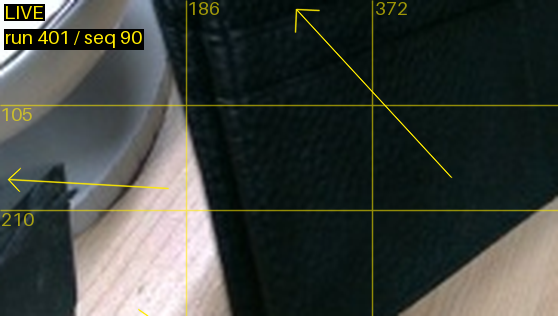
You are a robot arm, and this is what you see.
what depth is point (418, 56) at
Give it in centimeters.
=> Roughly 15.7 centimetres
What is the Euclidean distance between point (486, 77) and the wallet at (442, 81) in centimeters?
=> Roughly 1.7 centimetres
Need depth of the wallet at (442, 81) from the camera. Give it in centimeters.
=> Roughly 16.4 centimetres
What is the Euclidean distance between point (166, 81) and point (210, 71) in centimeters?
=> Roughly 8.7 centimetres
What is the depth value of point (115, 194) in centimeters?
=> Roughly 19.6 centimetres
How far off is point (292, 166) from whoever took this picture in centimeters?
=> Roughly 13.9 centimetres
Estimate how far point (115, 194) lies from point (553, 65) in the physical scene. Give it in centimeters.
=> Roughly 13.2 centimetres
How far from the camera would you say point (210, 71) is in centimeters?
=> Roughly 12.9 centimetres
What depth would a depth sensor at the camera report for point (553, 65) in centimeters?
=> Roughly 19.1 centimetres
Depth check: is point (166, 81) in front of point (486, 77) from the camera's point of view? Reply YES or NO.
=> NO
